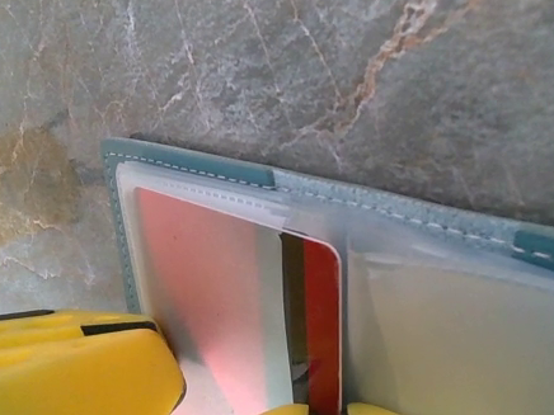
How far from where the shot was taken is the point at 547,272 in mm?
58

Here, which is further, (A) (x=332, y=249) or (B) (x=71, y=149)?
(B) (x=71, y=149)

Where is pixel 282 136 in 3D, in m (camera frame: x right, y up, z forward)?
(0.001, 0.012, 0.087)

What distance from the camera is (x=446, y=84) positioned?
0.06 m

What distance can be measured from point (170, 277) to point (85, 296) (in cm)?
7.3

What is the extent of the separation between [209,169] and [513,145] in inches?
2.46

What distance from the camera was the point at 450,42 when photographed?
2.41 inches

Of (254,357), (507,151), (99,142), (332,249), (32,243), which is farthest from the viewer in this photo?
(32,243)

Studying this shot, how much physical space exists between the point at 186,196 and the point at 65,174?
0.07 m

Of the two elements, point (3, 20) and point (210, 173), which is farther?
point (3, 20)

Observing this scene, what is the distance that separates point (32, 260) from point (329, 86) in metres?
0.17

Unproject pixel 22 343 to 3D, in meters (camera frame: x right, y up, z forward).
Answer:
(-0.053, -0.029, 0.108)

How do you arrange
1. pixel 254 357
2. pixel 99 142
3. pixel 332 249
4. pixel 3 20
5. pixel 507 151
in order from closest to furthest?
pixel 507 151
pixel 332 249
pixel 254 357
pixel 99 142
pixel 3 20

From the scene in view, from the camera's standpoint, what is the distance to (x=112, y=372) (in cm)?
9.8

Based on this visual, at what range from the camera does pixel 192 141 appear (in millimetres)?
107

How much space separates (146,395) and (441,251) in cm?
7.2

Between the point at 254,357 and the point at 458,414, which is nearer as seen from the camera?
the point at 458,414

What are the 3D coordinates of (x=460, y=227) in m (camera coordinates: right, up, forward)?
(0.025, -0.003, 0.065)

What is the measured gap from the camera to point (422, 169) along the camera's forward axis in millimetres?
69

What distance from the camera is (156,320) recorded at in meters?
0.13

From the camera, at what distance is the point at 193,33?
0.316ft

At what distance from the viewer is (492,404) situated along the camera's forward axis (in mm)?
66

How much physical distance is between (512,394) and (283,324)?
0.04 m
